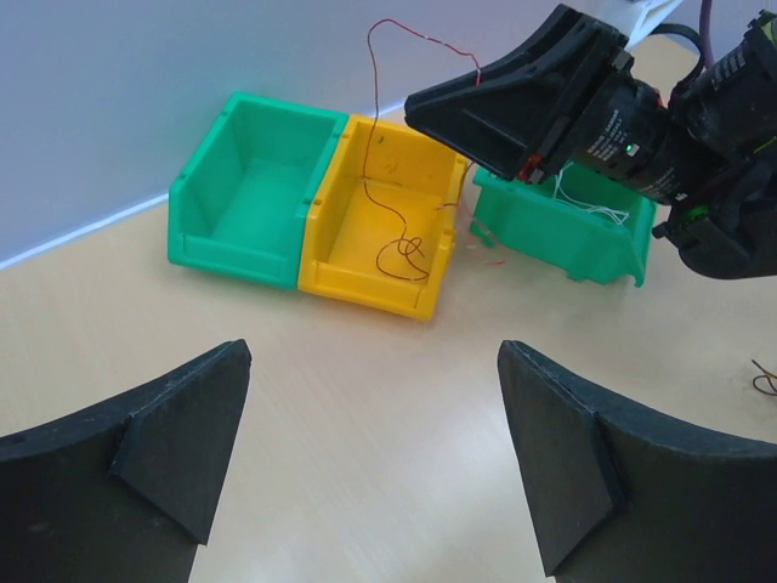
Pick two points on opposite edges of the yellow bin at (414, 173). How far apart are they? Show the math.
Real span ≈ 12.1 cm
Edge pixels: (315, 199), (454, 233)
Span in pixels = sqrt((454 - 315)^2 + (233 - 199)^2) = 143 px
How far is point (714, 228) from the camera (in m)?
0.309
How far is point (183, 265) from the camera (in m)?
0.423
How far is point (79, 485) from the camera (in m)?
0.070
